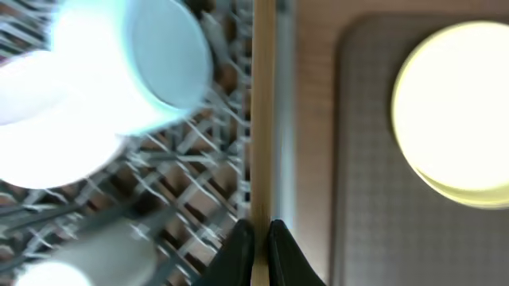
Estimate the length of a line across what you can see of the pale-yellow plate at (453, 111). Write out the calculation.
Physical size ~ 18.7 cm
Opposite edges: (449, 26), (449, 199)
Size in the image = 199 - 26 = 173 px
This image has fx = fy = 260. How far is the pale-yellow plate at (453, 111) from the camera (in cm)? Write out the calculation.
Depth = focal length * physical size / size in the image = 260 * 18.7 / 173 = 28.1 cm
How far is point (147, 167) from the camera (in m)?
0.271
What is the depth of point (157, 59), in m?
0.174
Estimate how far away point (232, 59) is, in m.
0.273
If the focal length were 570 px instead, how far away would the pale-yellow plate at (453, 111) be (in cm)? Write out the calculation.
Depth = focal length * physical size / size in the image = 570 * 18.7 / 173 = 61.6 cm
